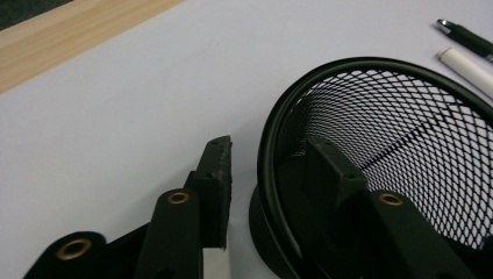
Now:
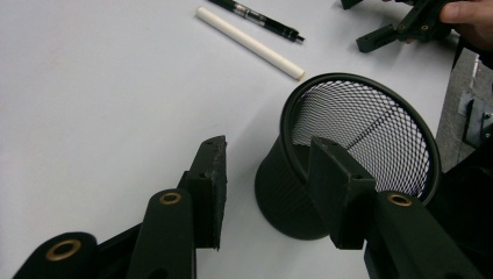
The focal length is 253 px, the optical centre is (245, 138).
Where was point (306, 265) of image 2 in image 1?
out of view
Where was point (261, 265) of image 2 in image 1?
out of view
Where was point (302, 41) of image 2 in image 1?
out of view
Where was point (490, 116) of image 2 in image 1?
out of view
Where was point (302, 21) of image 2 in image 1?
out of view
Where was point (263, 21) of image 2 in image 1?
out of view
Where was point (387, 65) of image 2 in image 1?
out of view
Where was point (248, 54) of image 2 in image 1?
out of view
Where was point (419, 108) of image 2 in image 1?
out of view
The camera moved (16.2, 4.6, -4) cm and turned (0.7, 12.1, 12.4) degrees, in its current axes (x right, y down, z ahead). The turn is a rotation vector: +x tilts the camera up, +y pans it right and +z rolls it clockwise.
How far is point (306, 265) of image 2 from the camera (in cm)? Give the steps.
Match in image 1: out of view, so can't triangulate
Depth by eye ~ 19.4 cm
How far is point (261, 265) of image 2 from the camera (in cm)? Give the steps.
Match in image 1: out of view, so can't triangulate
Depth by eye ~ 19.0 cm
